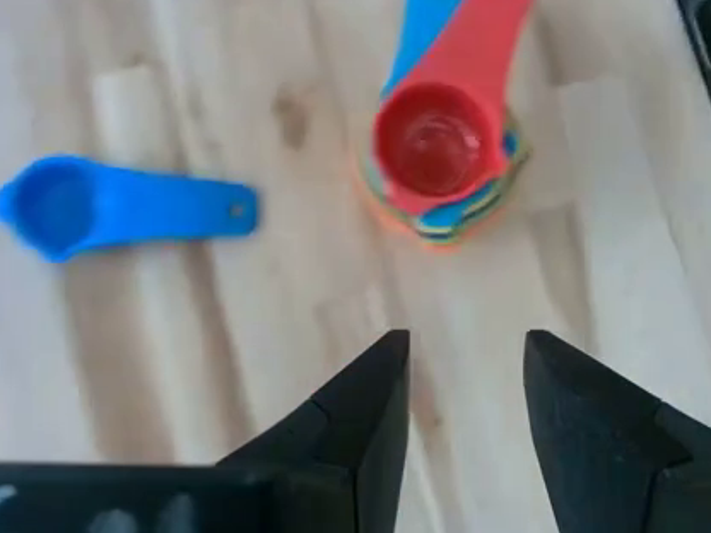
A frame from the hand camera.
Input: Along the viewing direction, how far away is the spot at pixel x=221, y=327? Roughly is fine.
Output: The spot at pixel x=221, y=327 lies at roughly 0.33 m from the camera.
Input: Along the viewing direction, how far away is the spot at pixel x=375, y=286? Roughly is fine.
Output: The spot at pixel x=375, y=286 lies at roughly 0.32 m from the camera.
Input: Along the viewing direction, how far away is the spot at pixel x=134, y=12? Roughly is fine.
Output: The spot at pixel x=134, y=12 lies at roughly 0.35 m from the camera.
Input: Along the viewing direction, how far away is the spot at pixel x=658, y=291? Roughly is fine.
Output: The spot at pixel x=658, y=291 lies at roughly 0.31 m from the camera.
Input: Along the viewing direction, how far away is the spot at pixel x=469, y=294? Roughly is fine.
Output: The spot at pixel x=469, y=294 lies at roughly 0.32 m from the camera.
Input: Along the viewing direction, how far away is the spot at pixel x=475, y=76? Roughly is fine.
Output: The spot at pixel x=475, y=76 lies at roughly 0.26 m from the camera.
